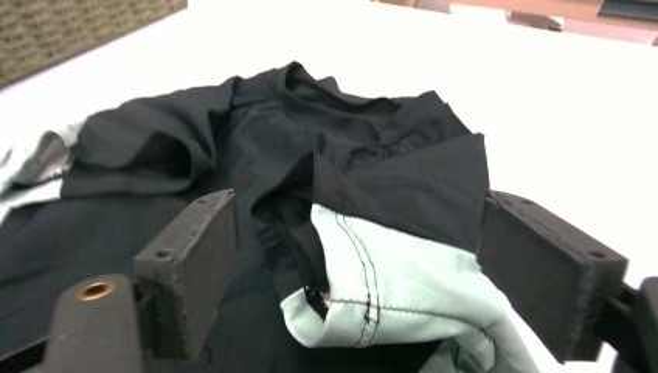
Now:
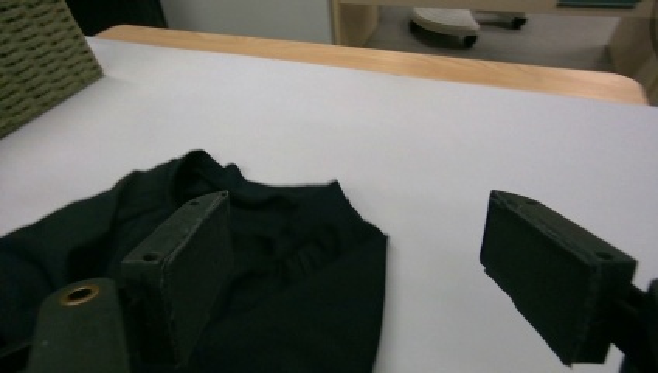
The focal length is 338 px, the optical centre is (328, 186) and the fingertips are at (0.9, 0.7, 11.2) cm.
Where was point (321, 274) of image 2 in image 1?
[427, 150]
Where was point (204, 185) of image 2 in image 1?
[306, 88]
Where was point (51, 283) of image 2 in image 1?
[198, 132]
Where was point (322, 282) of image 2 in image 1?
[432, 155]
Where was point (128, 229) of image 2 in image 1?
[242, 113]
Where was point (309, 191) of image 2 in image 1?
[408, 98]
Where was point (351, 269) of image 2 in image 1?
[455, 151]
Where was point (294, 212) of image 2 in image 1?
[396, 111]
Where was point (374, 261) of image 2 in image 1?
[474, 147]
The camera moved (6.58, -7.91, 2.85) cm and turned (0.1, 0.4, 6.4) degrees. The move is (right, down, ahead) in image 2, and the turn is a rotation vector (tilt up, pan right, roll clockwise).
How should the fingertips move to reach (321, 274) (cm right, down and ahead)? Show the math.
Same point in image 1: (427, 150)
Lens distortion: small
Corrected for the turn = (427, 150) rotated by (-0.1, -0.4, -6.4) degrees = (420, 140)
Parallax in y = 140 - 274 = -134 px
Pixels from centre = 140 - 186 = -46 px
Depth = (focal length * move down - pixels from centre * move ahead) / parallax = (338 * (-7.91) - (-46) * 2.85) / (-134) = (-2673.58 - (-131.1)) / (-134) = -2542.48 / (-134) = 19.0 cm
Right of the camera = (x - centre x) * depth / focal length = (321 - 328) * 19.0 / 338 = -0.4 cm
Down from the camera = (y - centre y) * depth / focal length = (274 - 186) * 19.0 / 338 = 4.9 cm
From the fingertips = (right, down, depth) - fingertips = (-0.4, 4.9, 19.0) - (0.9, 0.7, 11.2) = (-1.3, 4.2, 7.8) cm
Between the fingers? no
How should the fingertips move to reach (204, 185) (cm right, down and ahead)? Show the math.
Same point in image 1: (306, 88)
Lens distortion: small
Corrected for the turn = (306, 88) rotated by (-0.1, -0.4, -6.4) degrees = (293, 92)
Parallax in y = 92 - 185 = -93 px
Pixels from centre = 92 - 186 = -94 px
Depth = (focal length * move down - pixels from centre * move ahead) / parallax = (338 * (-7.91) - (-94) * 2.85) / (-93) = (-2673.58 - (-267.9)) / (-93) = -2405.68 / (-93) = 25.9 cm
Right of the camera = (x - centre x) * depth / focal length = (204 - 328) * 25.9 / 338 = -9.5 cm
Down from the camera = (y - centre y) * depth / focal length = (185 - 186) * 25.9 / 338 = -0.1 cm
From the fingertips = (right, down, depth) - fingertips = (-9.5, -0.1, 25.9) - (0.9, 0.7, 11.2) = (-10.4, -0.8, 14.7) cm
Between the fingers? no
